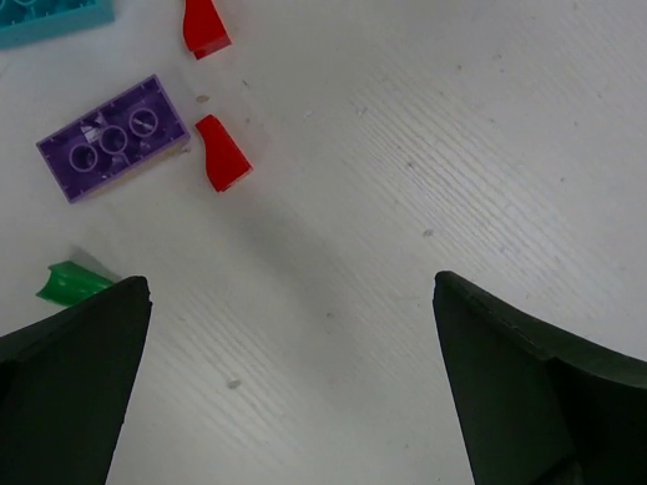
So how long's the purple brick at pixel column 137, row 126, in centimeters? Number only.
6.2

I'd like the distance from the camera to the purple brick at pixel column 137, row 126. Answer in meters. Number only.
0.223

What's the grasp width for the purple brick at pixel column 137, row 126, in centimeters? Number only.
3.1

